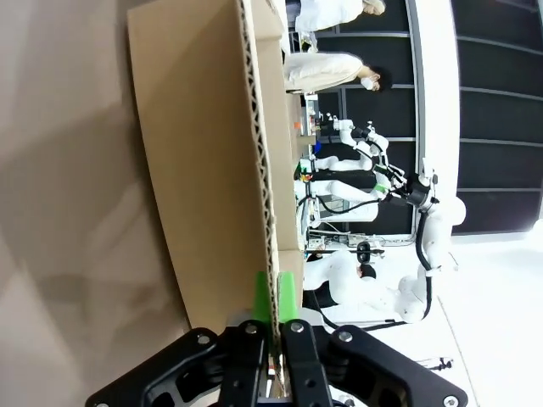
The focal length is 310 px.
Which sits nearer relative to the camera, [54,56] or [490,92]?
[54,56]

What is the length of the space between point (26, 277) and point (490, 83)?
553.7cm

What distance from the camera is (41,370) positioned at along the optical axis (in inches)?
4.62

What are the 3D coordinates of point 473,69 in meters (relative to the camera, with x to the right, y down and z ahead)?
(3.182, -2.186, 3.727)

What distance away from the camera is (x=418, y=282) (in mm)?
1086

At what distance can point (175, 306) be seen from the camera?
0.935 feet

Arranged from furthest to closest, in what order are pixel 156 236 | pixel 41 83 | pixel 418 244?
pixel 418 244 > pixel 156 236 > pixel 41 83

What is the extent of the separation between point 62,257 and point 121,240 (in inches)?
2.42

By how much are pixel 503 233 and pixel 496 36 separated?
3549 mm

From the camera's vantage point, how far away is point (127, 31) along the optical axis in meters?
0.199

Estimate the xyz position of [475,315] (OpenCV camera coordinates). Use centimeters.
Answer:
(263.2, 137.7, 317.4)

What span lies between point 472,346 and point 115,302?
3.812 metres

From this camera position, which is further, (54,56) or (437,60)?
(437,60)

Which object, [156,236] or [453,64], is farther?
[453,64]

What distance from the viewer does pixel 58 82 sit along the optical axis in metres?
0.140

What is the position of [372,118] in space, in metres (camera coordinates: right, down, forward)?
(1.583, -1.414, 4.517)

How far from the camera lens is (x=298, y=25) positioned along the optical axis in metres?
2.614

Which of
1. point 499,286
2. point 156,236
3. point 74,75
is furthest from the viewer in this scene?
point 499,286

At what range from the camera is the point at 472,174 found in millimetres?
4372

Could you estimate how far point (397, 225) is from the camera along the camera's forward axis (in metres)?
5.242

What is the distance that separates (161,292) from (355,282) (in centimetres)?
100.8

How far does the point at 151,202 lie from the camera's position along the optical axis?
0.828 feet

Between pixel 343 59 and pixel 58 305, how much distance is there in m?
2.314
